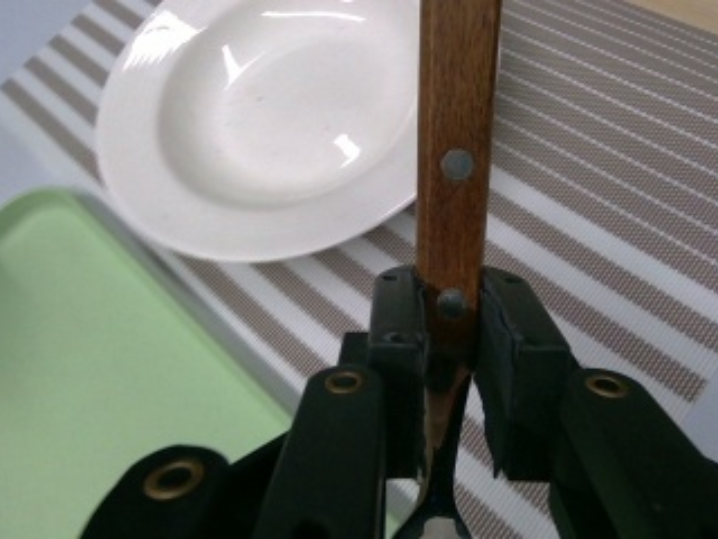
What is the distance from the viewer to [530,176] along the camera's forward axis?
0.23 meters

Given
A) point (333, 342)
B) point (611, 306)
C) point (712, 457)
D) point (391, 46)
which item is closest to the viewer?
point (712, 457)

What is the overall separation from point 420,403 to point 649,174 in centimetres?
19.9

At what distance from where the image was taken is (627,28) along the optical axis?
0.25 meters

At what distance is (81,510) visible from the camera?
22.5 cm

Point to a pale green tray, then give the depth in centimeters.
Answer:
[25,371], 26.2 centimeters

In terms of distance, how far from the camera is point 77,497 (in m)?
0.23

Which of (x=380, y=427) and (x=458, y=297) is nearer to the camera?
(x=380, y=427)

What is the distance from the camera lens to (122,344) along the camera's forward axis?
25.2cm

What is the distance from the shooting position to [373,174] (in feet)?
0.73

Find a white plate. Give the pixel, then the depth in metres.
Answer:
(254, 124), 0.279 metres

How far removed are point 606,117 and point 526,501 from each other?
0.18 meters

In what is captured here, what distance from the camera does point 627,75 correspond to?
24.0 centimetres

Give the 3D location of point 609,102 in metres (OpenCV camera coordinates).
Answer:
(0.127, -0.085, 0.236)

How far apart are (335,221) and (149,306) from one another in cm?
11.3

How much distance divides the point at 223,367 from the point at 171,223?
0.07 metres

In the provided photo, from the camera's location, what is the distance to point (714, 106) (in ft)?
0.72

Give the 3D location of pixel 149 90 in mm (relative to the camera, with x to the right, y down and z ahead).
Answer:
(-115, -99, 278)

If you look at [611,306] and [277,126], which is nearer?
[611,306]

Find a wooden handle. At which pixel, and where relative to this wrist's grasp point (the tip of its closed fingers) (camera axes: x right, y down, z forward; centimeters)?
[458, 144], offset (-0.1, -3.0, -2.9)
